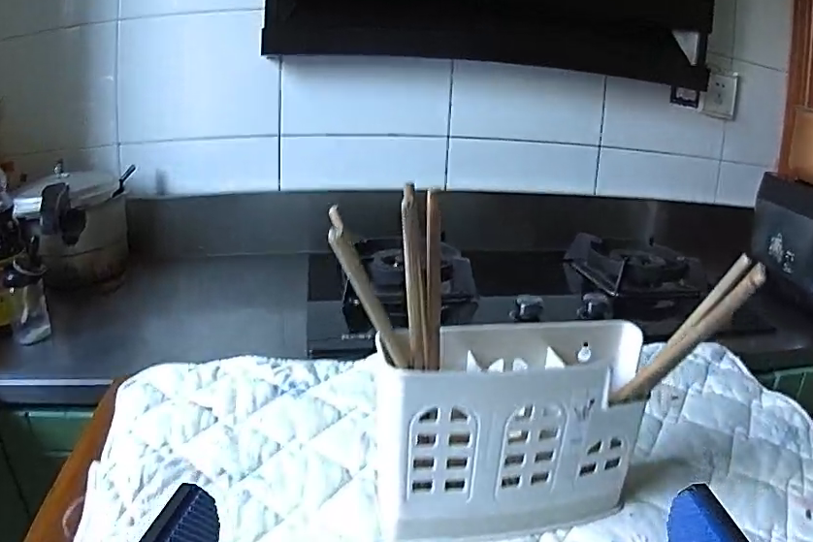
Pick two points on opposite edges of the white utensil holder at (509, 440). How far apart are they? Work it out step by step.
Physical size ~ 15.4 cm
Edges: (506, 325), (515, 534)
Apparent size = sqrt((515 - 506)**2 + (534 - 325)**2) = 209 px
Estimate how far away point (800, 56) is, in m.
1.147
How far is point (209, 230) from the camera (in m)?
1.072
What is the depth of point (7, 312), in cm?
68.4
